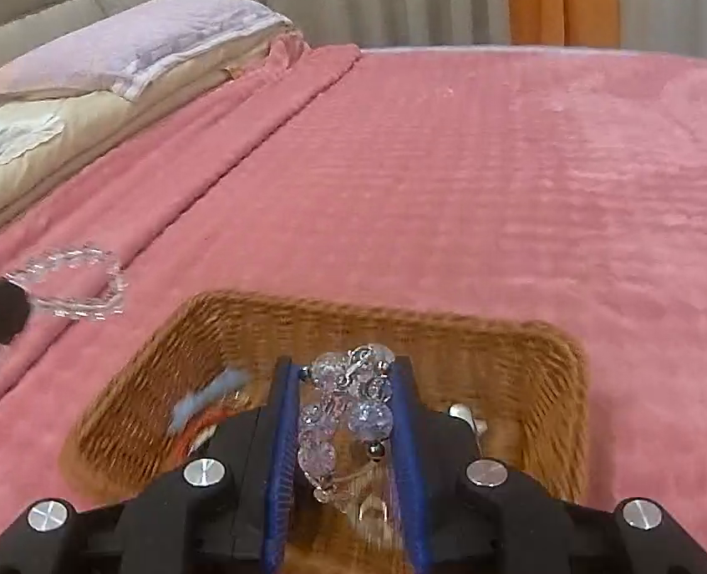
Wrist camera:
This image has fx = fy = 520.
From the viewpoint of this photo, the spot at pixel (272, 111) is 89.8 cm away.
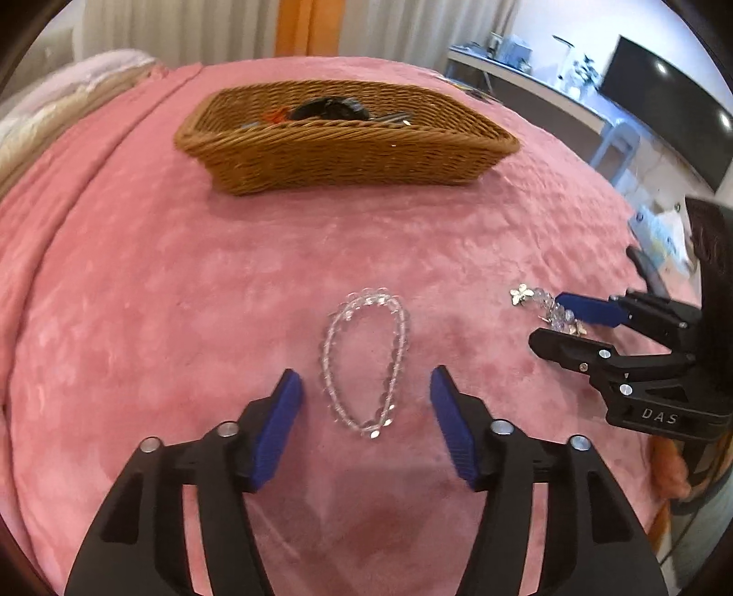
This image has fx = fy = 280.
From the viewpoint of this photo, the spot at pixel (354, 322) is 13.9 cm away.
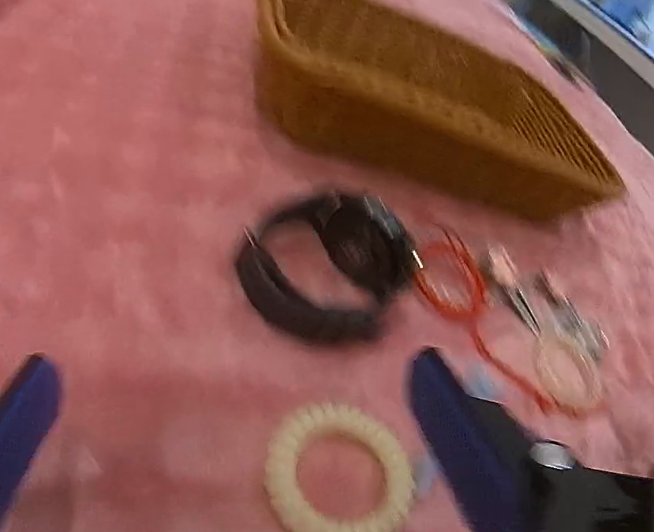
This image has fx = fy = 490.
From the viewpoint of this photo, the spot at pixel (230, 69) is 30.1 cm away.
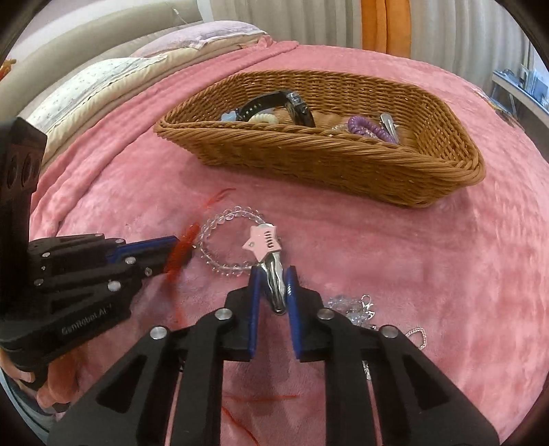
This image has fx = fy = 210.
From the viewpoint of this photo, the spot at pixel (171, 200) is 18.5 cm away.
